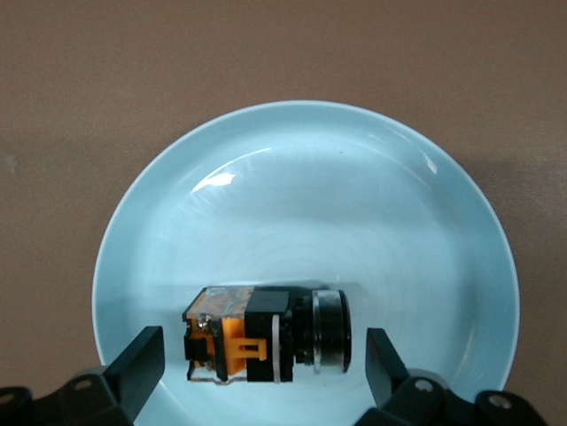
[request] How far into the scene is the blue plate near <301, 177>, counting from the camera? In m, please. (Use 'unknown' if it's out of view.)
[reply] Approximately 0.155m.
